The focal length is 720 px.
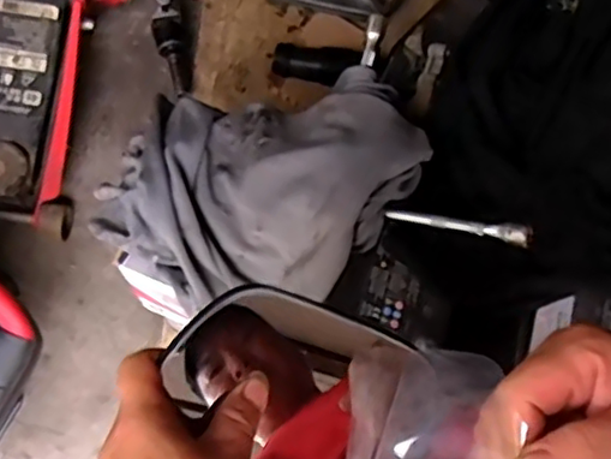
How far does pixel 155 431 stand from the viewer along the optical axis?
0.341m

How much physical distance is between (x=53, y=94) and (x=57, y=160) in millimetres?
129

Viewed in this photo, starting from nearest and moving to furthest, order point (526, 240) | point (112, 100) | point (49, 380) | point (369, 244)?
point (526, 240)
point (369, 244)
point (49, 380)
point (112, 100)

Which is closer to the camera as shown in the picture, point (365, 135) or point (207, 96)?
point (365, 135)

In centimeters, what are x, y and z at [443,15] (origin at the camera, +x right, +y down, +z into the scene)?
(30.5, -47.4, 157.8)

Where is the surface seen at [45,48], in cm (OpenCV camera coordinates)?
(-50.1, -34.8, 139.1)

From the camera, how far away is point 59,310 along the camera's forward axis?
4.490 ft

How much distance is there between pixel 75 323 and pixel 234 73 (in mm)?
605

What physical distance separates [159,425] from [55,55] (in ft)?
3.993

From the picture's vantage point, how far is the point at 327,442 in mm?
554

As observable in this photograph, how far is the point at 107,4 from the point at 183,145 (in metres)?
0.739

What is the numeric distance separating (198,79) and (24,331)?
0.664 metres

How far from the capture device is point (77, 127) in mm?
1477

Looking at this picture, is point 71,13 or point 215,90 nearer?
point 71,13

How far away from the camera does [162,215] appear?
2.999 ft

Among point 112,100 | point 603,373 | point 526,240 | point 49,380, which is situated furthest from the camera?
point 112,100

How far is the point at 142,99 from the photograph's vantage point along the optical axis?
1.512 m

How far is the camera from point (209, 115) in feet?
3.178

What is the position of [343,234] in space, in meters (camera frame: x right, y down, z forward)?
(0.045, 0.006, 0.837)

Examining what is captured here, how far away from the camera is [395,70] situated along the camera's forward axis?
1.144 meters

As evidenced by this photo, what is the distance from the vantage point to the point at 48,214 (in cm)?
134.6

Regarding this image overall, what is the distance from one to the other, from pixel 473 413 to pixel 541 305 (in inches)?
20.34

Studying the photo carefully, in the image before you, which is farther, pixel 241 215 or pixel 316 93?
pixel 316 93
